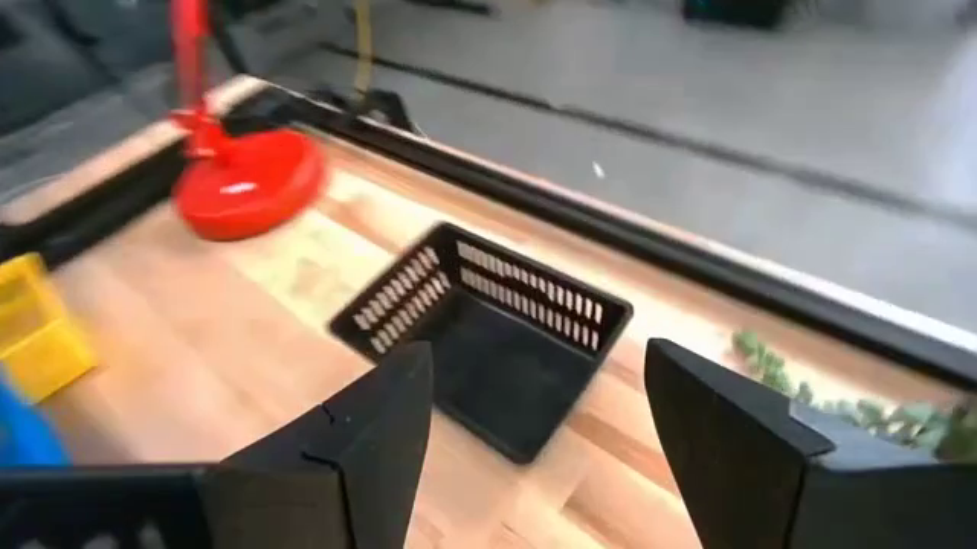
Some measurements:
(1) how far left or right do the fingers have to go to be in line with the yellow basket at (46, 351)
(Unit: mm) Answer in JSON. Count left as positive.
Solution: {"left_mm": 338}
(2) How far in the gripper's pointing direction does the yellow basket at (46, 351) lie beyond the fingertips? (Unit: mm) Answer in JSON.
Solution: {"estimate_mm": 214}
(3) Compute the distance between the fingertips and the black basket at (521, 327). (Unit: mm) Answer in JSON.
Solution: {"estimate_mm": 248}
